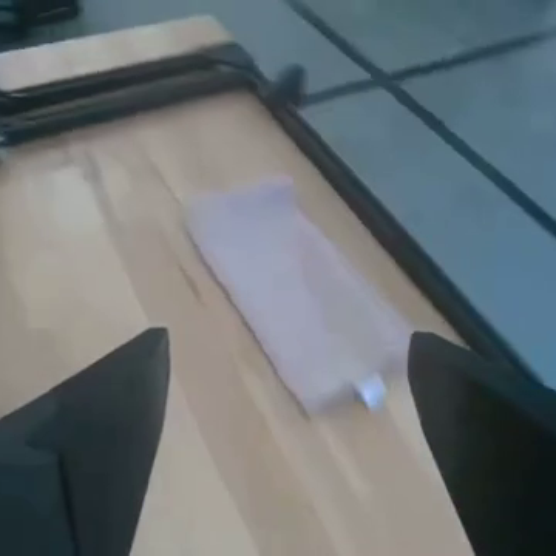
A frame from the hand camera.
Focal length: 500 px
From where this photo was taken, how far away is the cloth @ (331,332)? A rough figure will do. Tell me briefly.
From the viewpoint of this photo, the cloth @ (331,332) is 42 cm away.
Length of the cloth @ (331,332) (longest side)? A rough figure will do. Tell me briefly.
Lengthwise, the cloth @ (331,332) comes in at around 23 cm.
